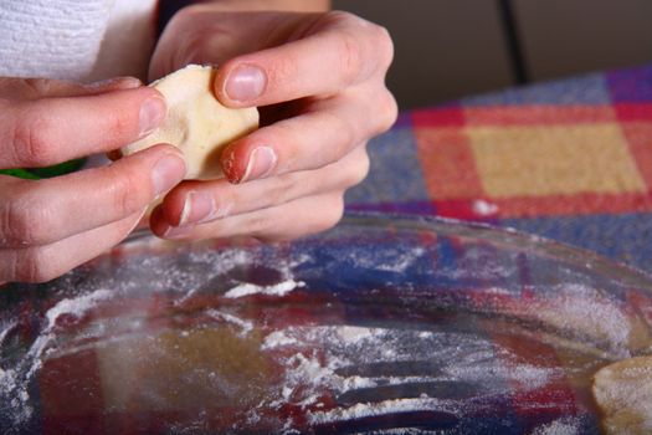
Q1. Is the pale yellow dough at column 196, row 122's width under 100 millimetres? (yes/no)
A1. Yes.

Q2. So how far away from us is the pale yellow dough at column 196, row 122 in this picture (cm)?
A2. 52.8 centimetres.

